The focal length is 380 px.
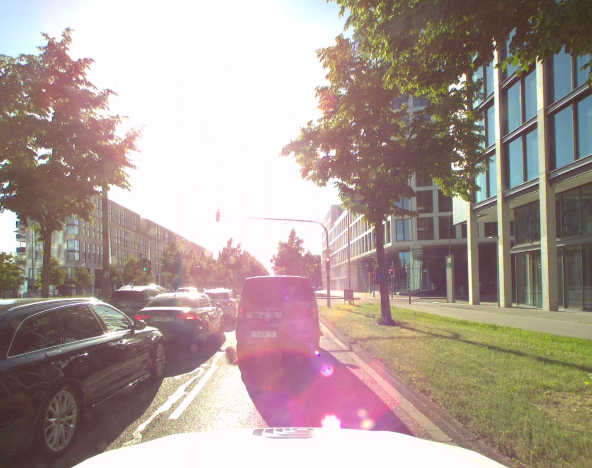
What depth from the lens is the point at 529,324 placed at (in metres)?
14.9

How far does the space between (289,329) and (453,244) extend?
47658 mm

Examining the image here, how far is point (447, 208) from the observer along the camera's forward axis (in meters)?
49.6

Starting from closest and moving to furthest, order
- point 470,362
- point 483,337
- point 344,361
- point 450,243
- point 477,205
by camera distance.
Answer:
1. point 470,362
2. point 344,361
3. point 483,337
4. point 477,205
5. point 450,243

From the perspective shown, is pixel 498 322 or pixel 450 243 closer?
pixel 498 322

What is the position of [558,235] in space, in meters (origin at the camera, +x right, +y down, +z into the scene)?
(14.11, 0.19, 21.20)

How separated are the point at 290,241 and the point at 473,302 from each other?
43.4m

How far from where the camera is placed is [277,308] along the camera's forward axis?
24.4ft

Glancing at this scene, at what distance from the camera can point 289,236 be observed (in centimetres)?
6943

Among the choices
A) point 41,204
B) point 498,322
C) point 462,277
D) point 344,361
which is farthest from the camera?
point 462,277

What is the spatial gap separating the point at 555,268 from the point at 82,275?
5977 centimetres

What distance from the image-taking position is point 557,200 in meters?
21.5

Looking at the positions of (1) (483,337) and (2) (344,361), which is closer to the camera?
(2) (344,361)

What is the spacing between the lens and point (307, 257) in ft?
219

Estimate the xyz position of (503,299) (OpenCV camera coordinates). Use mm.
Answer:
(13586, 4348, 25132)

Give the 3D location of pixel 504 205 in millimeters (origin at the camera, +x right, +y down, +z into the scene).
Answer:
(13464, -1718, 25620)

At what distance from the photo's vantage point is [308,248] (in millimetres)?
70285

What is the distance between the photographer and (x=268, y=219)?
78.6 feet

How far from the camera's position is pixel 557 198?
21.5 metres

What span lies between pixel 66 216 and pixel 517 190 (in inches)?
976

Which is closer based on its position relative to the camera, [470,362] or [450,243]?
[470,362]

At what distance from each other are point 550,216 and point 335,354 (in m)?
18.6

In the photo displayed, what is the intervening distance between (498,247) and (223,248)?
5129 centimetres
